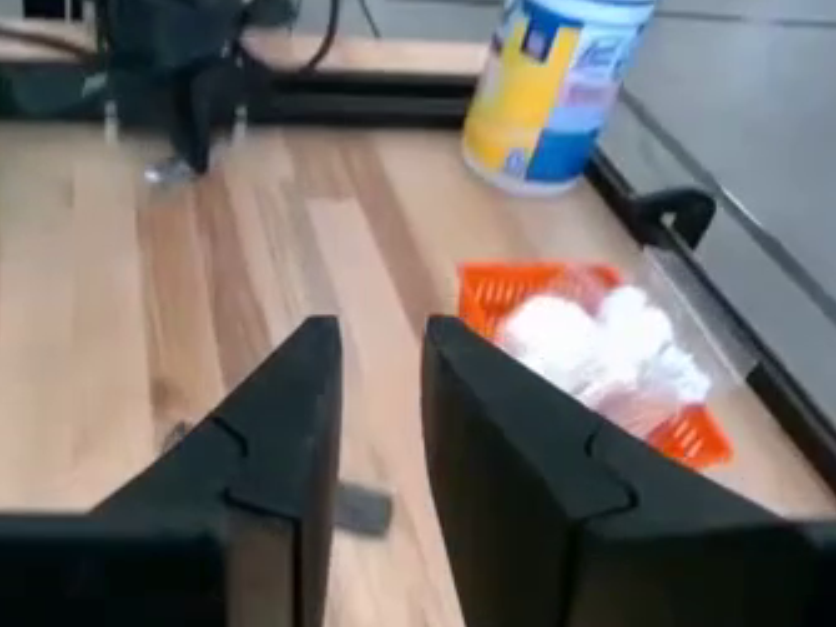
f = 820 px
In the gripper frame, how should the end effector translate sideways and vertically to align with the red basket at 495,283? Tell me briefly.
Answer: Shift 11.3 cm right and 17.4 cm down.
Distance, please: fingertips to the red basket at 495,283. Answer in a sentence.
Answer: The distance from the fingertips to the red basket at 495,283 is 43.5 cm.
